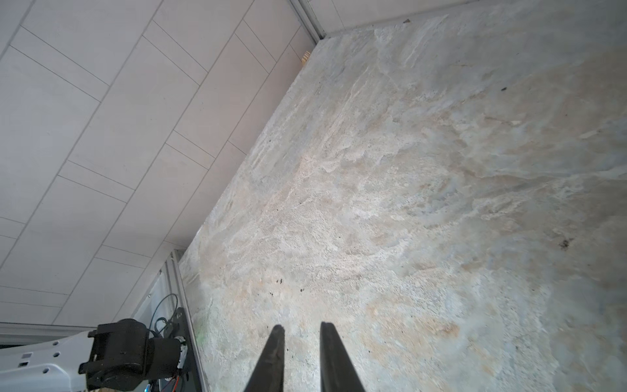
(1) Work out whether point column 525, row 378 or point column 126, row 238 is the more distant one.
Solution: point column 126, row 238
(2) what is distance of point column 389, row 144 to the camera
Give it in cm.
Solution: 33.2
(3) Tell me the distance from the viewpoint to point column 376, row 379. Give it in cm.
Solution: 23.1
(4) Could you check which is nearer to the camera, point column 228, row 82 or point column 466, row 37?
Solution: point column 466, row 37
